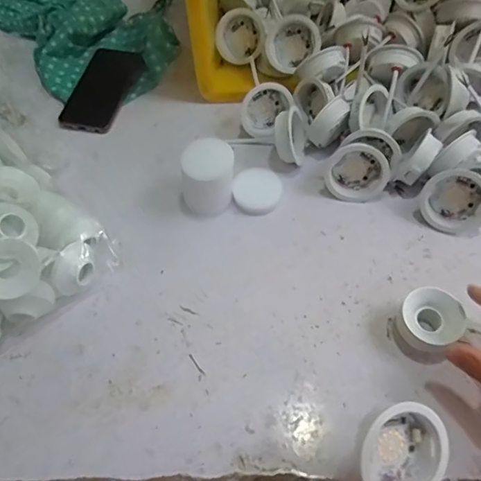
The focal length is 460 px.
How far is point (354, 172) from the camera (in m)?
0.530
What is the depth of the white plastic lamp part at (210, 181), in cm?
52.2
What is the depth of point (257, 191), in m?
0.551
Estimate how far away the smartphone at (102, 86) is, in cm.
67.5
